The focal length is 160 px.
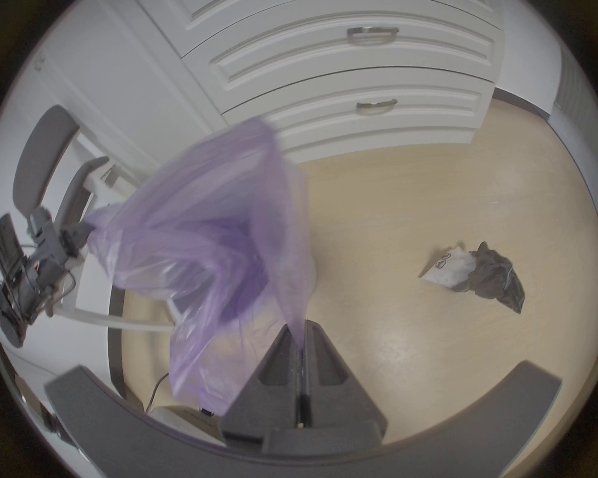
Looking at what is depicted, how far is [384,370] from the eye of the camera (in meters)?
0.253

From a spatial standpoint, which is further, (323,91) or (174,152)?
(174,152)

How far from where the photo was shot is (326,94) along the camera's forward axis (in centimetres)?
30.6

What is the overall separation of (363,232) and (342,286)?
143 millimetres

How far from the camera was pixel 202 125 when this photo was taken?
0.358 m

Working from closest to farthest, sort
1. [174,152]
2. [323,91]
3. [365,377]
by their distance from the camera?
1. [365,377]
2. [323,91]
3. [174,152]

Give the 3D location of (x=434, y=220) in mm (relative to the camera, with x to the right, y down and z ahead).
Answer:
(342, -48, 333)

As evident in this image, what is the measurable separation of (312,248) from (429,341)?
0.349 metres

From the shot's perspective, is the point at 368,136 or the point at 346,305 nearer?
the point at 346,305

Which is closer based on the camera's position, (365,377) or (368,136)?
(365,377)

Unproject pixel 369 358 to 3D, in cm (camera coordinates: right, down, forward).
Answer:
(14.8, 25.0, 27.3)

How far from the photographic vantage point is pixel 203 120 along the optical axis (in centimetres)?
34.5

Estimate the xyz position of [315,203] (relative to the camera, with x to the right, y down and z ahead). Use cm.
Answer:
(4.6, -10.4, 45.8)

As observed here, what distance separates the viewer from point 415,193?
1.226ft

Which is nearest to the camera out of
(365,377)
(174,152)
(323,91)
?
(365,377)

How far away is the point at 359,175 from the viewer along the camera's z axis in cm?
44.7

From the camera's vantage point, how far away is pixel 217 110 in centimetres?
32.4

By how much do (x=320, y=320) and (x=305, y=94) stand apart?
53.2 cm

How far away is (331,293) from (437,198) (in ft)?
1.251

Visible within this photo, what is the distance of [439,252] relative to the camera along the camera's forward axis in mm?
305

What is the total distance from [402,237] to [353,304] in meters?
0.196

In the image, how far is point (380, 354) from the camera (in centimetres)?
27.0

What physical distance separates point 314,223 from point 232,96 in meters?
0.394
